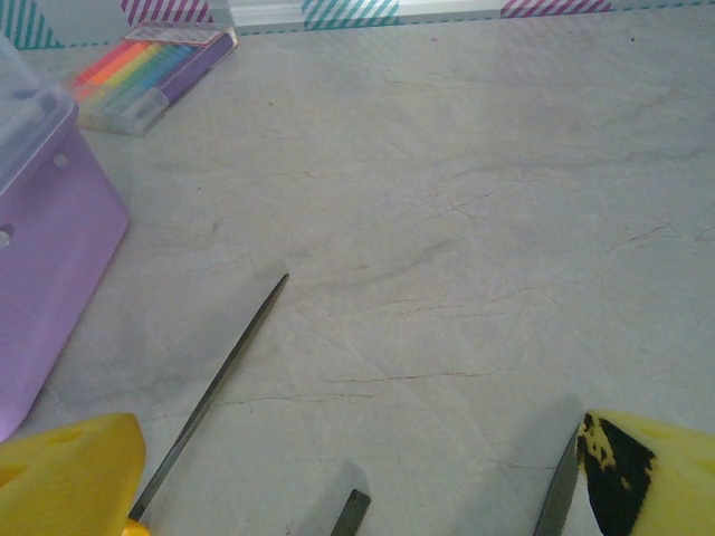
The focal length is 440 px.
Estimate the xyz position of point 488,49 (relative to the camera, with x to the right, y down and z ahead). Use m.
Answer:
(0.102, -0.165, 0.327)

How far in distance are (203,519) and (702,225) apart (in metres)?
0.243

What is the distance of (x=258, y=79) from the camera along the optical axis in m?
0.336

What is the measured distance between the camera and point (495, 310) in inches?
7.28

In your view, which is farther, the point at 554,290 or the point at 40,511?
the point at 554,290

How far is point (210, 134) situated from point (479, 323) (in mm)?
218

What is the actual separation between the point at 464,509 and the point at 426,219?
132 millimetres

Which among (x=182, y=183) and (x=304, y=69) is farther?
(x=304, y=69)

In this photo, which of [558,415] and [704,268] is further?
[704,268]

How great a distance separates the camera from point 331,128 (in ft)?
0.927

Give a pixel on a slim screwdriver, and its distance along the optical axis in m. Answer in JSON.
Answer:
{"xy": [218, 385], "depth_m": 0.176}

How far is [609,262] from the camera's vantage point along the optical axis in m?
0.194

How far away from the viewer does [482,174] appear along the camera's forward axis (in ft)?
0.786

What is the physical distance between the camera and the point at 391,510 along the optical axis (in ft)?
0.466

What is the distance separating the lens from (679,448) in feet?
0.233

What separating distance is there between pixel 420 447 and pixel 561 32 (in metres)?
0.332

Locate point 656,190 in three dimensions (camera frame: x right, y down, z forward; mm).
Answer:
(153, -40, 219)

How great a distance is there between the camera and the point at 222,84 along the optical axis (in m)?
0.337
